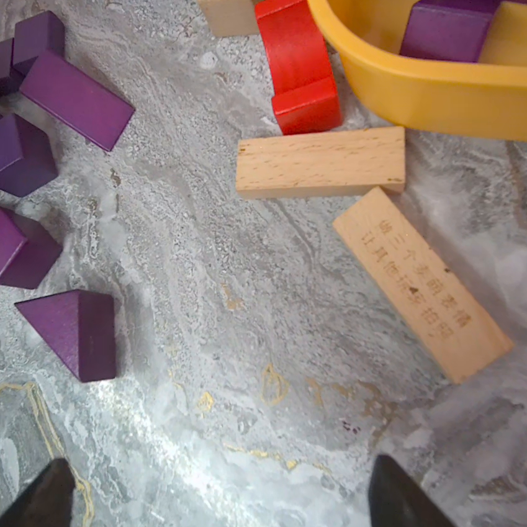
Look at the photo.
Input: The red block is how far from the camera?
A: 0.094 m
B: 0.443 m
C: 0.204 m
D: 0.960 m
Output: C
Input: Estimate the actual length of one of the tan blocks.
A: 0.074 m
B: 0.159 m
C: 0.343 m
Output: A
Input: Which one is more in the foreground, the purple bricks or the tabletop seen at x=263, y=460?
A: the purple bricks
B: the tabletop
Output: B
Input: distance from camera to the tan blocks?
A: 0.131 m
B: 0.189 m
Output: B
